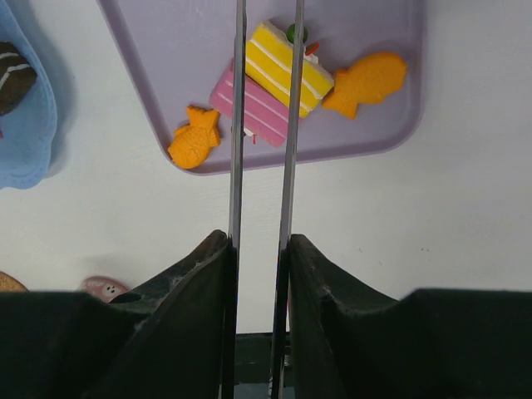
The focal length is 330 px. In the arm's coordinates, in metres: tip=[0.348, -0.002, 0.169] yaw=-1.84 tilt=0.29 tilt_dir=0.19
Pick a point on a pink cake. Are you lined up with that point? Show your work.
Pink cake: at (264, 114)
Where the gripper would land: (282, 129)
Gap right in the image: about -0.013 m
Gap up in the image: about 0.012 m
Image right, in the arm's axes = (cos(yaw), sin(yaw)) = (cos(-1.84), sin(-1.84)) = (-0.266, -0.964)
Image up, in the arm's axes = (-sin(yaw), cos(yaw)) = (0.964, -0.266)
Move = gap right * image right + gap up * image up = -0.013 * (-0.266, -0.964) + 0.012 * (0.964, -0.266) = (0.015, 0.009) m
New position = tip + move = (0.348, -0.002) + (0.015, 0.009) = (0.363, 0.007) m
Length of the move = sqrt(0.015^2 + 0.009^2) = 0.017 m
Lined up (within 0.02 m)? 0.017 < 0.02, so yes
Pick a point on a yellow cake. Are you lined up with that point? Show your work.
Yellow cake: at (268, 49)
Where the gripper would land: (282, 129)
Gap right in the image: about -0.011 m
Gap up in the image: about 0.057 m
Image right, in the arm's axes = (cos(yaw), sin(yaw)) = (cos(-1.84), sin(-1.84)) = (-0.266, -0.964)
Image up, in the arm's axes = (-sin(yaw), cos(yaw)) = (0.964, -0.266)
Move = gap right * image right + gap up * image up = -0.011 * (-0.266, -0.964) + 0.057 * (0.964, -0.266) = (0.058, -0.005) m
New position = tip + move = (0.348, -0.002) + (0.058, -0.005) = (0.406, -0.007) m
Length of the move = sqrt(0.058^2 + (-0.005)^2) = 0.058 m
Lined up (within 0.02 m)? 0.058 >= 0.02, so no
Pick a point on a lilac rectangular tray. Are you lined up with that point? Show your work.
Lilac rectangular tray: at (174, 43)
Where the gripper would land: (282, 129)
Gap right in the image: about -0.087 m
Gap up in the image: about 0.055 m
Image right, in the arm's axes = (cos(yaw), sin(yaw)) = (cos(-1.84), sin(-1.84)) = (-0.266, -0.964)
Image up, in the arm's axes = (-sin(yaw), cos(yaw)) = (0.964, -0.266)
Move = gap right * image right + gap up * image up = -0.087 * (-0.266, -0.964) + 0.055 * (0.964, -0.266) = (0.076, 0.069) m
New position = tip + move = (0.348, -0.002) + (0.076, 0.069) = (0.424, 0.067) m
Length of the move = sqrt(0.076^2 + 0.069^2) = 0.103 m
Lined up (within 0.02 m)? 0.103 >= 0.02, so no
